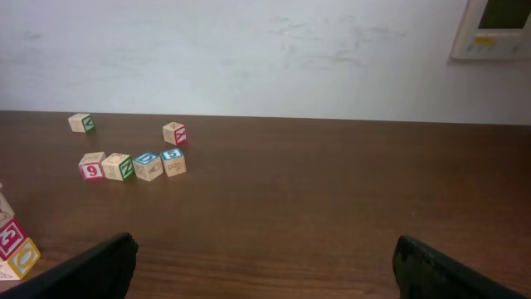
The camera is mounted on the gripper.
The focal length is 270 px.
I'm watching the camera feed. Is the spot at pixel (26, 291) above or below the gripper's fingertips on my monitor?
Below.
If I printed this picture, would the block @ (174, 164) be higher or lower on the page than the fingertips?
Higher.
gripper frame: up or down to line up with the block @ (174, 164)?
Down.
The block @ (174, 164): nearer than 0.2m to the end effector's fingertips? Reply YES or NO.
NO.
